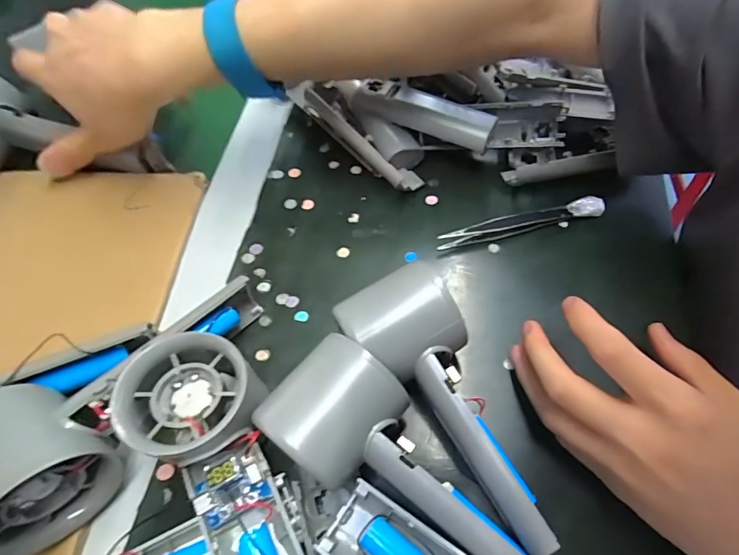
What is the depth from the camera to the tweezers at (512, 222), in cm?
30.9
